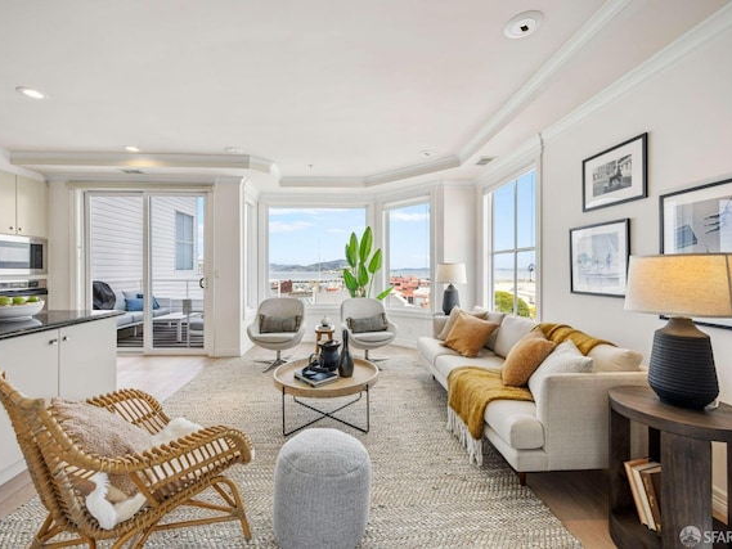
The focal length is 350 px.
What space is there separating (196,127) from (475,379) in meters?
3.38

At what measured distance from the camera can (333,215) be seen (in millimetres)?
5794

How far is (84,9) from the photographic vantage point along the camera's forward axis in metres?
1.82

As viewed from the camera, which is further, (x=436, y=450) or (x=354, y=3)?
(x=436, y=450)

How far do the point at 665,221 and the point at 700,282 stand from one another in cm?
90

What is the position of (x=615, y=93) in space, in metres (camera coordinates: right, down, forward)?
(1.71, -1.24, 2.46)

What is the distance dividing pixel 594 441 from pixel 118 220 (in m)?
6.16

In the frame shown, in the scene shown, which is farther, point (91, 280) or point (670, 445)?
point (91, 280)

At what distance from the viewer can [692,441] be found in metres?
1.38

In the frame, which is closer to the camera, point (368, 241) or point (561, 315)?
point (561, 315)

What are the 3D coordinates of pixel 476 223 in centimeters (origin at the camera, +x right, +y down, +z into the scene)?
(157, -73, 504)

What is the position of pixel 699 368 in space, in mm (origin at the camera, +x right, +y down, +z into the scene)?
(1363, 385, 1481)

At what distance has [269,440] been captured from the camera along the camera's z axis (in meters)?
2.46

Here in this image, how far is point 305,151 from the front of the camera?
4.06 meters

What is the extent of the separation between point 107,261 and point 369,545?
540cm

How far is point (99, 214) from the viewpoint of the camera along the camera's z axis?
4.89 meters

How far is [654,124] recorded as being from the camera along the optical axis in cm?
221

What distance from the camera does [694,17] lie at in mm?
1783

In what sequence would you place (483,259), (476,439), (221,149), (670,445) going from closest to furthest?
(670,445)
(476,439)
(221,149)
(483,259)

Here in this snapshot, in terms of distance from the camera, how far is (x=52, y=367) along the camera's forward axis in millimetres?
2111

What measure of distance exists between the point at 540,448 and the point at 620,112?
2.27 metres

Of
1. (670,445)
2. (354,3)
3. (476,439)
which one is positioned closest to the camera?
(670,445)

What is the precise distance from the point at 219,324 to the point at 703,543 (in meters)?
4.68
